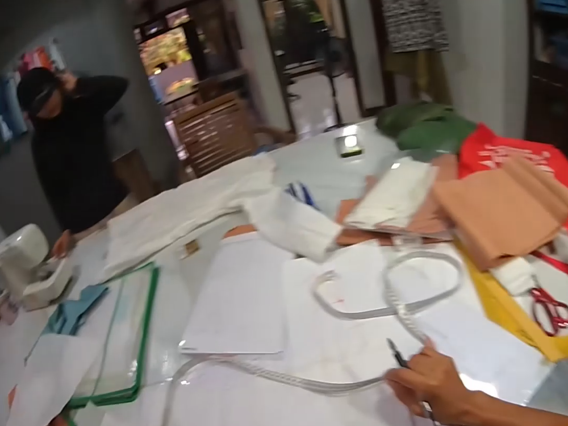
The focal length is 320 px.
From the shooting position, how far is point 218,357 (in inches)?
20.90

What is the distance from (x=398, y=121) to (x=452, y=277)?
651 mm

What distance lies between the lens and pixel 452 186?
648mm

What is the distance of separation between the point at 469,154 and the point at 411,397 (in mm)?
645

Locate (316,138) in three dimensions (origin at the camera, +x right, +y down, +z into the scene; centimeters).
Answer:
(11.6, -28.4, 120.1)

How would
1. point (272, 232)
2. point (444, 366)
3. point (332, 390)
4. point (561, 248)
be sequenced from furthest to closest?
1. point (272, 232)
2. point (561, 248)
3. point (332, 390)
4. point (444, 366)

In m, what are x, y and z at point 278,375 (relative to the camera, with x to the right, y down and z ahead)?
(-0.017, 0.255, 0.464)

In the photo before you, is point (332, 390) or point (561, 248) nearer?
point (332, 390)

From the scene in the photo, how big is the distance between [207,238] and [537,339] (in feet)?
2.574

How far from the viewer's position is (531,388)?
0.294 meters

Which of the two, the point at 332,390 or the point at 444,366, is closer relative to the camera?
the point at 444,366

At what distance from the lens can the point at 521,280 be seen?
1.437ft

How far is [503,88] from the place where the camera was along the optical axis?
157.5 cm

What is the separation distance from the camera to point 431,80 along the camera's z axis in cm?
168.6

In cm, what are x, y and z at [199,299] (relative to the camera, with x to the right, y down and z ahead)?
(-18.7, 17.9, 65.8)

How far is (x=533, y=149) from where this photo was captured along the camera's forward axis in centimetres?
69.3

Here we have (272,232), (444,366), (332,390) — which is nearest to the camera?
(444,366)

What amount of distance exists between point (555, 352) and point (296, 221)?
1.793 feet

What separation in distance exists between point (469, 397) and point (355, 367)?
18.3cm

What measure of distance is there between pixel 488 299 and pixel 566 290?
0.523 feet

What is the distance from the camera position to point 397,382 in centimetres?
32.6

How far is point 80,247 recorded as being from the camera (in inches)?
43.23
